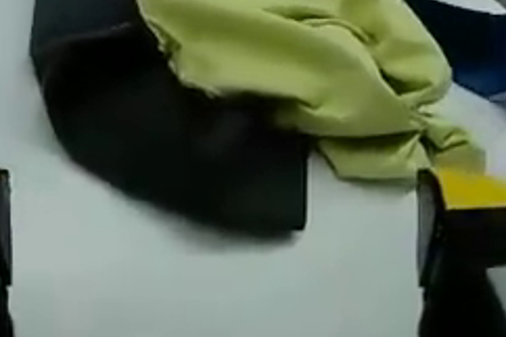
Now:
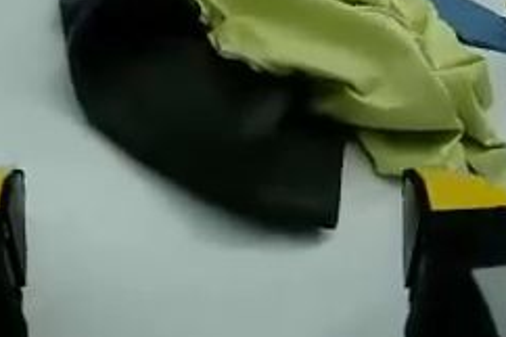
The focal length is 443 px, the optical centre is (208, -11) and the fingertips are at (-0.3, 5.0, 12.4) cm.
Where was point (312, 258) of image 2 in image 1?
[284, 260]
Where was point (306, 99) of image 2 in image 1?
[267, 114]
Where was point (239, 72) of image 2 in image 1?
[197, 98]
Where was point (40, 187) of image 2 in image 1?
[25, 212]
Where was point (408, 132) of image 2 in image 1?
[366, 138]
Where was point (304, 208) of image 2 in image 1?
[272, 214]
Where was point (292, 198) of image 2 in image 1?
[260, 206]
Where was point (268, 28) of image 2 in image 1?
[222, 52]
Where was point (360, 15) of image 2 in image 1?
[309, 30]
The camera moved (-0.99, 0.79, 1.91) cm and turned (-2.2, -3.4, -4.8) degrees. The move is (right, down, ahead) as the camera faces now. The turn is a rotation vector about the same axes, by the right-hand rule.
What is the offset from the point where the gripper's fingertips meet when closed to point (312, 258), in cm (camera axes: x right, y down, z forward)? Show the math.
Same point in image 1: (284, 260)
Lens distortion: too large to triangulate
Depth ≈ 15.8 cm
Right of the camera ≈ 4.4 cm
Down from the camera ≈ 11.3 cm
Offset = (right, down, depth) − fingertips = (4.4, 11.3, 15.8) − (-0.3, 5.0, 12.4) = (4.7, 6.3, 3.4) cm
Between the fingers? no
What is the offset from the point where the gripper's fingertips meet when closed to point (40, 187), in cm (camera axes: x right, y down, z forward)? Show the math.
Same point in image 1: (25, 212)
Lens distortion: too large to triangulate
Depth ≈ 14.1 cm
Right of the camera ≈ -6.1 cm
Down from the camera ≈ 7.2 cm
Offset = (right, down, depth) − fingertips = (-6.1, 7.2, 14.1) − (-0.3, 5.0, 12.4) = (-5.8, 2.2, 1.7) cm
Between the fingers? no
